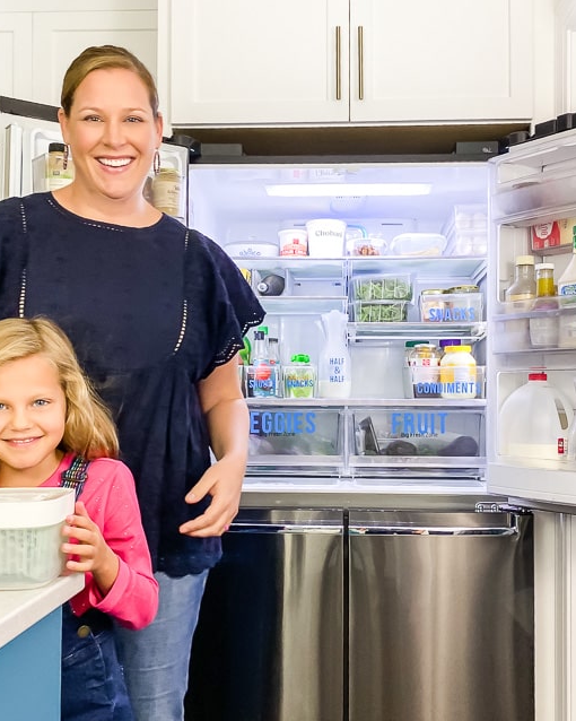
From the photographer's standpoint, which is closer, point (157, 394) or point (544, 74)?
point (157, 394)

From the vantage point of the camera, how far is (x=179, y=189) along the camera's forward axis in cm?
183

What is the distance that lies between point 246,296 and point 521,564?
38.8 inches

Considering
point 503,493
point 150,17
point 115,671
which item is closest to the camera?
point 115,671

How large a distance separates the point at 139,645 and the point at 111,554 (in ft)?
1.39

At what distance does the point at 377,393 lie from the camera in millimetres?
2371

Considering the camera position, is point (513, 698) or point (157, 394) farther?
point (513, 698)

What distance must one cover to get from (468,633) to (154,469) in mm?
989

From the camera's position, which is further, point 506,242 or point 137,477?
point 506,242

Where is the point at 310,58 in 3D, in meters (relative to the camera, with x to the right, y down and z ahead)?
(0.06, -0.78, 2.05)

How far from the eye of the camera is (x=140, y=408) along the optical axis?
4.37 ft

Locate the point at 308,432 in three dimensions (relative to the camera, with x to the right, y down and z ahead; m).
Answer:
(0.06, 0.20, 2.20)

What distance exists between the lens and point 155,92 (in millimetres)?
1404

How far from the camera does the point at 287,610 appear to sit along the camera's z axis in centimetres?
191

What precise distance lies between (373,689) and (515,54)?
63.4 inches

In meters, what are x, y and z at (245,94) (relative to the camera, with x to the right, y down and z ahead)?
(-0.11, -0.69, 2.04)

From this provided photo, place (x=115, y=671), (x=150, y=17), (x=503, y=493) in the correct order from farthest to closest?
(x=150, y=17)
(x=503, y=493)
(x=115, y=671)

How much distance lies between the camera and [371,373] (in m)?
2.38

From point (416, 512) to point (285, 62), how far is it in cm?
119

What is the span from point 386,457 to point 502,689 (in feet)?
2.07

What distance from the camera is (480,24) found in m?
2.03

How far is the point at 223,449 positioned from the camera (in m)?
1.43

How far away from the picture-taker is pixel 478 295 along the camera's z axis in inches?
85.3
